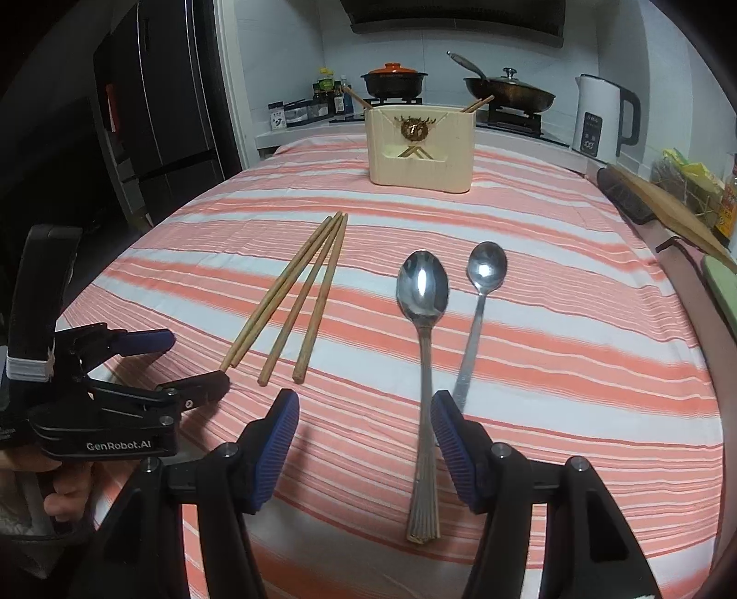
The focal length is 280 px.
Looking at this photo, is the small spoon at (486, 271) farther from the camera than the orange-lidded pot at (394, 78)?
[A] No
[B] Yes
[A]
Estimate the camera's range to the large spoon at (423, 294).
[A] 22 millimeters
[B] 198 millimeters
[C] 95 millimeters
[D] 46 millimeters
[B]
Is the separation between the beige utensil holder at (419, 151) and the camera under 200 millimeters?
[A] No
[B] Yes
[A]
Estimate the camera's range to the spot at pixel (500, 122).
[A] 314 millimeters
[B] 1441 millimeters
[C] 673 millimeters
[C]
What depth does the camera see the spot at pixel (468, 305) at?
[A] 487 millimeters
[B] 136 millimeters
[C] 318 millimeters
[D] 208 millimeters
[D]
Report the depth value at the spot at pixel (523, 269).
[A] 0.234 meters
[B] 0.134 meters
[A]
